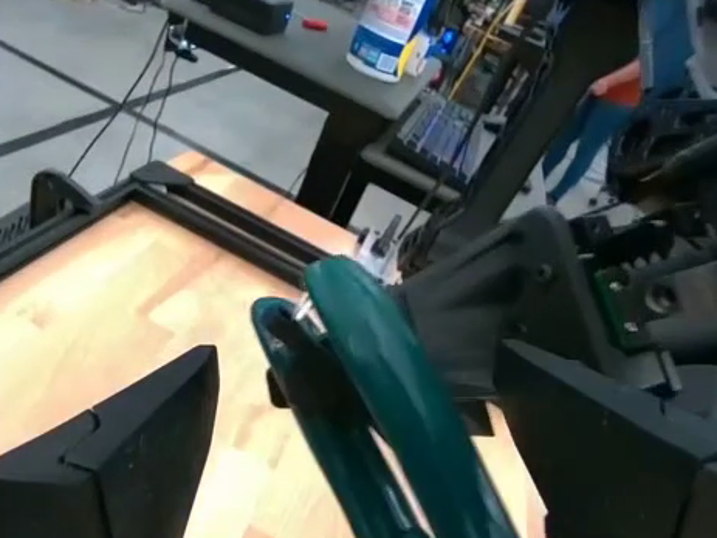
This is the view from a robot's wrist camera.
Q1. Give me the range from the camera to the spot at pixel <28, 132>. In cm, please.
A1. 201

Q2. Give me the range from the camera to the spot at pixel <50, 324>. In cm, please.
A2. 41

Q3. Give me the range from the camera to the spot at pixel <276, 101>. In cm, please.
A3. 342

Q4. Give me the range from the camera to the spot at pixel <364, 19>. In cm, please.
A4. 86

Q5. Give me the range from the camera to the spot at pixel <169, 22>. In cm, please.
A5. 86

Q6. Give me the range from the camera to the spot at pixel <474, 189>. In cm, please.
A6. 52

